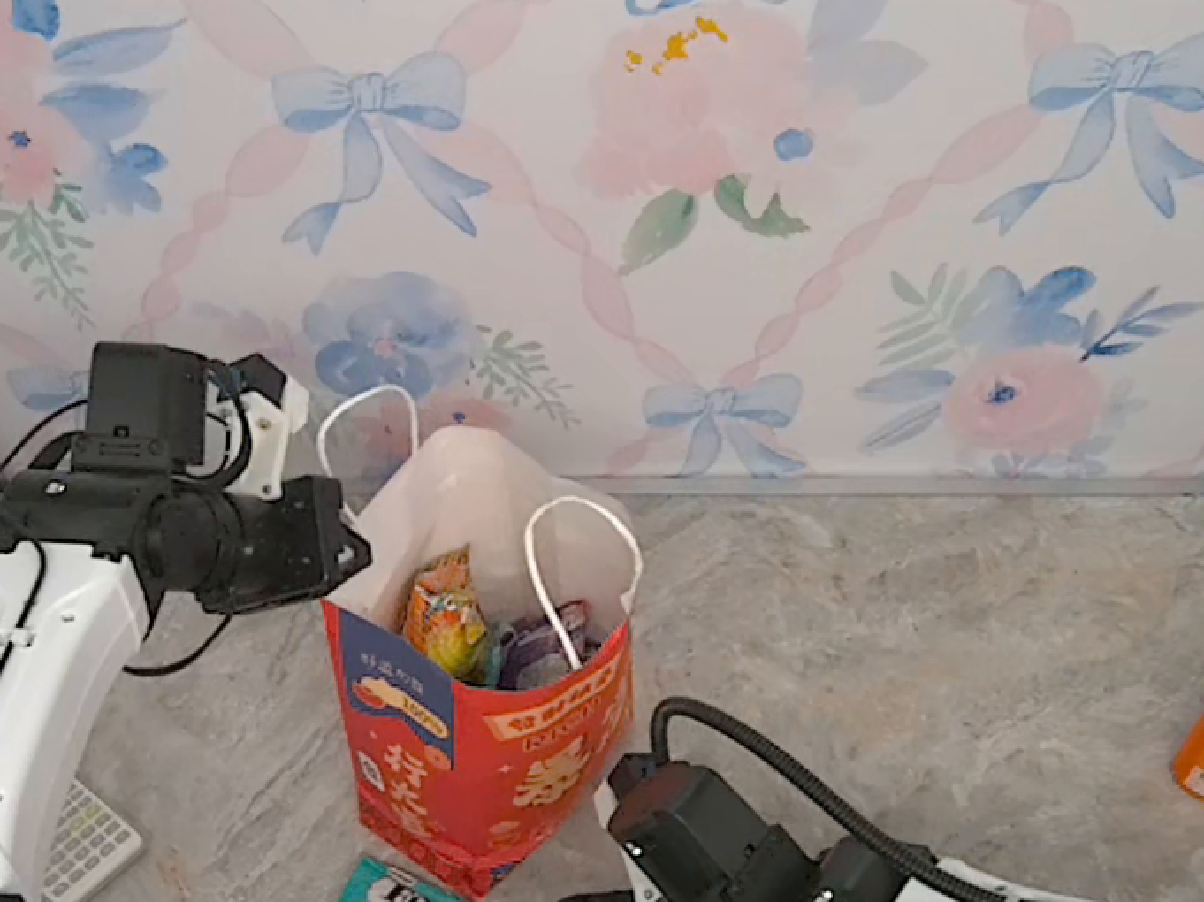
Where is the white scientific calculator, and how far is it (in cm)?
(91, 844), 97.9 cm
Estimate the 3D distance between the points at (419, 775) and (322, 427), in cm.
23.5
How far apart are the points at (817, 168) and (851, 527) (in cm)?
33.1
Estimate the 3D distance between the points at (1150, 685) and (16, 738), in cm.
91.6
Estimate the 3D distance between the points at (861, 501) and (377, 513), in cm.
54.6
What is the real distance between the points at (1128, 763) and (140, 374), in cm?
80.4
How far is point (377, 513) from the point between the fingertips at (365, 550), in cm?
2.7
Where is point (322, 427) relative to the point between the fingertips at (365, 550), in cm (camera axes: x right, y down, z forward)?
-1.7, -7.1, -6.1
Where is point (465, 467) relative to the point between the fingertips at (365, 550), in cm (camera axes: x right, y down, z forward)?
6.3, -6.0, 4.9
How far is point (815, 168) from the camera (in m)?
1.027
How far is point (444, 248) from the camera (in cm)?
107.6
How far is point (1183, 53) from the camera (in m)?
0.950
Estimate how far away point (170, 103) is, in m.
0.983
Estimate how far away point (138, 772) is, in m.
1.043
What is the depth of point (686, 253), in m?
1.084
